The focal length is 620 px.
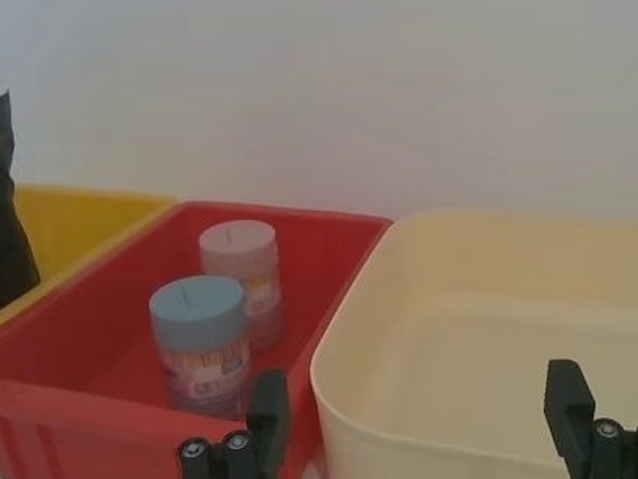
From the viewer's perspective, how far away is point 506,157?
492 mm

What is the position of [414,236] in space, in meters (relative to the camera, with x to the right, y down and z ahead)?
(0.070, -0.002, 0.450)

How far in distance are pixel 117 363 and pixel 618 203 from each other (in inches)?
15.52

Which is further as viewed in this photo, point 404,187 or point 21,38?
point 21,38

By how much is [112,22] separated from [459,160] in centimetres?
32.3

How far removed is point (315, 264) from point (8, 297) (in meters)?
0.228

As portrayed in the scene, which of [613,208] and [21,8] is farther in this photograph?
[21,8]

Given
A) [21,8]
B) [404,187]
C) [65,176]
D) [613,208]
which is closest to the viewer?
[613,208]

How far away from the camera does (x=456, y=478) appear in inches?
9.31

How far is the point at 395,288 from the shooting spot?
1.435 ft

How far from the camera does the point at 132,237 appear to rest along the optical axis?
45.5 cm

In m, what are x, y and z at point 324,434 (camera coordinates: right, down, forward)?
(0.003, 0.087, 0.276)

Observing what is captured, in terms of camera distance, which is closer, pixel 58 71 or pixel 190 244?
pixel 190 244

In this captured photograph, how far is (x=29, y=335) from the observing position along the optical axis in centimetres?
36.6

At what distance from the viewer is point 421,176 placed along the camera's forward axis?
1.714ft

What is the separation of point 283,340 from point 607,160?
0.285 meters

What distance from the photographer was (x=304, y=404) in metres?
0.300

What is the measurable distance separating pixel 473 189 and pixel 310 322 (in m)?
0.178

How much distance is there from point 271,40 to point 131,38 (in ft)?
0.428

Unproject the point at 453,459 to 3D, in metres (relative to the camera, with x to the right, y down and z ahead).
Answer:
(0.051, 0.084, 0.232)

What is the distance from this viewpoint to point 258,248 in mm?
400

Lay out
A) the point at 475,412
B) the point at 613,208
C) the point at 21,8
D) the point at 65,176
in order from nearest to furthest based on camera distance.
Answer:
the point at 475,412 < the point at 613,208 < the point at 21,8 < the point at 65,176

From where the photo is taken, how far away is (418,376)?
1.313 ft
